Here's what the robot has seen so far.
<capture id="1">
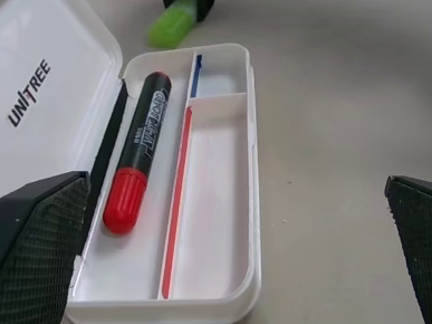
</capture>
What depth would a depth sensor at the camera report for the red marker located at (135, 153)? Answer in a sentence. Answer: The red marker located at (135, 153) has a depth from the camera of 212 mm.
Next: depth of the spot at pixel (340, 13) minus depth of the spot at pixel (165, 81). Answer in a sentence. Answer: The spot at pixel (340, 13) is farther from the camera than the spot at pixel (165, 81) by 61 mm.
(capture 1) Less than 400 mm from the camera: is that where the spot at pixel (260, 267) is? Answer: yes
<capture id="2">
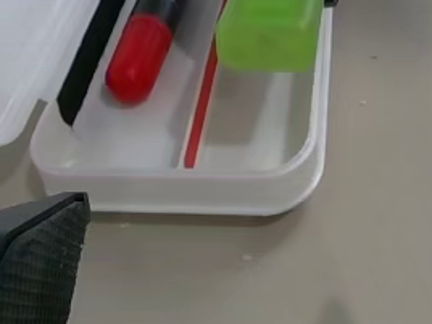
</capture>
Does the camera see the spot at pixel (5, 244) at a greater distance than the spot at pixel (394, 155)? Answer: no
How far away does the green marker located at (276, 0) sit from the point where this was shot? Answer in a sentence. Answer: The distance between the lens and the green marker located at (276, 0) is 168 mm.
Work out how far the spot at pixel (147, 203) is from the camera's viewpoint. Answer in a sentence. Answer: The spot at pixel (147, 203) is at a depth of 165 mm.
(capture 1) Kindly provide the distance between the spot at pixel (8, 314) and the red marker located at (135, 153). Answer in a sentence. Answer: In the real scene, the spot at pixel (8, 314) and the red marker located at (135, 153) are separated by 152 mm, point to point.
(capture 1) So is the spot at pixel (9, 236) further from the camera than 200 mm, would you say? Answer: no
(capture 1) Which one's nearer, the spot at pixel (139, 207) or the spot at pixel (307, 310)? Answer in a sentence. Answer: Between the spot at pixel (139, 207) and the spot at pixel (307, 310), the one that comes first in depth is the spot at pixel (307, 310).
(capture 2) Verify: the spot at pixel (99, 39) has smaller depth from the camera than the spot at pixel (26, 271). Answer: no
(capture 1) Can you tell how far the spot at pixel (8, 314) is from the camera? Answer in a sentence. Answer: Looking through the camera, the spot at pixel (8, 314) is about 62 mm away.
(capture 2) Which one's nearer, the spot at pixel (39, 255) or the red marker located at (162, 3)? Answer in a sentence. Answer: Comparing the spot at pixel (39, 255) with the red marker located at (162, 3), the nearer to the camera is the spot at pixel (39, 255).
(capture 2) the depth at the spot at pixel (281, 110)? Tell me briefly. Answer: The depth of the spot at pixel (281, 110) is 191 mm.
